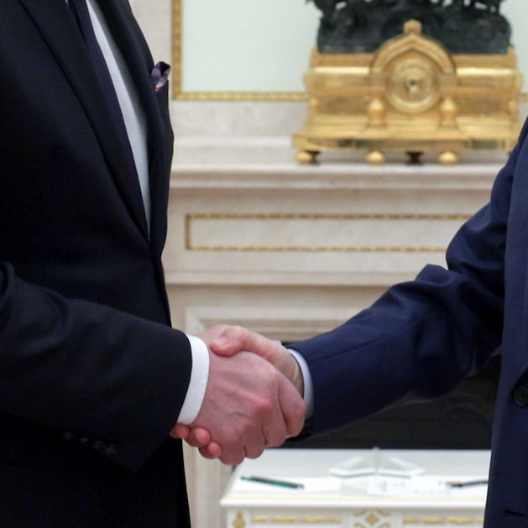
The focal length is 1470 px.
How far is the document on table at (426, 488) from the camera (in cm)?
398.2
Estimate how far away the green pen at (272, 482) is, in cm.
403.1
